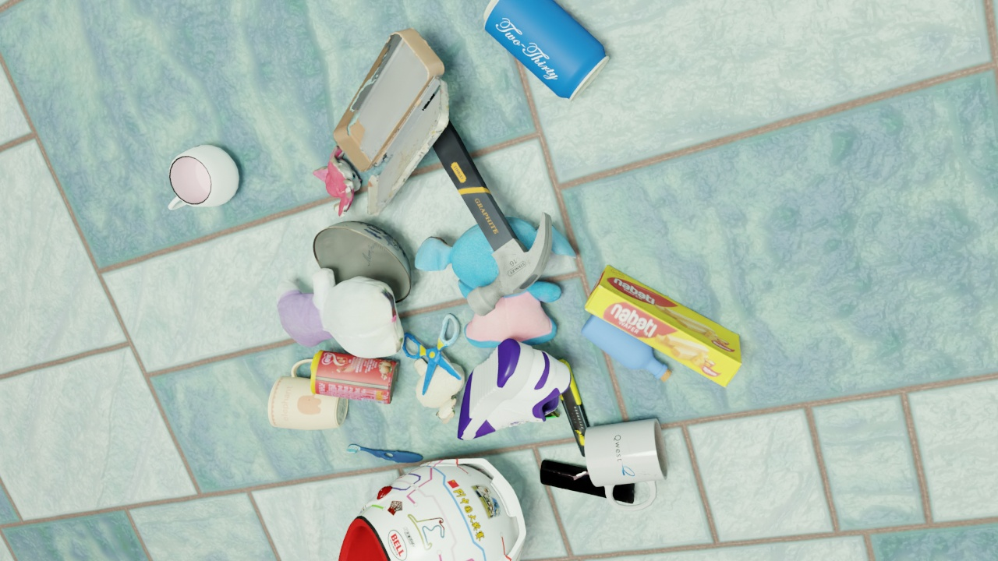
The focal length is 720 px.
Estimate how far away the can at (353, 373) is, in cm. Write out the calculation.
Opposite edges: (310, 369), (393, 381)
Actual size parallel to the image plane ≈ 12.7 cm
Apparent size = √((393 − 310)² + (381 − 369)²) = 84 px
Distance from the camera = focal length × actual size ÷ apparent size = 720 × 12.7 ÷ 84 = 108.9 cm
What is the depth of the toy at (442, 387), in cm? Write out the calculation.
Opposite edges: (417, 359), (446, 422)
Actual size parallel to the image plane ≈ 10.3 cm
Apparent size = √((446 − 417)² + (422 − 359)²) = 69 px
Distance from the camera = focal length × actual size ÷ apparent size = 720 × 10.3 ÷ 69 = 107.5 cm
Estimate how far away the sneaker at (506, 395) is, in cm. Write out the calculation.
Opposite edges: (464, 388), (568, 388)
Actual size parallel to the image plane ≈ 14.6 cm
Apparent size = 568 − 464 = 104 px
Distance from the camera = focal length × actual size ÷ apparent size = 720 × 14.6 ÷ 104 = 101.1 cm
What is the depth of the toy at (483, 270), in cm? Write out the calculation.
Opposite edges: (415, 254), (575, 255)
Actual size parallel to the image plane ≈ 21.7 cm
Apparent size = √((575 − 415)² + (255 − 254)²) = 160 px
Distance from the camera = focal length × actual size ÷ apparent size = 720 × 21.7 ÷ 160 = 97.7 cm
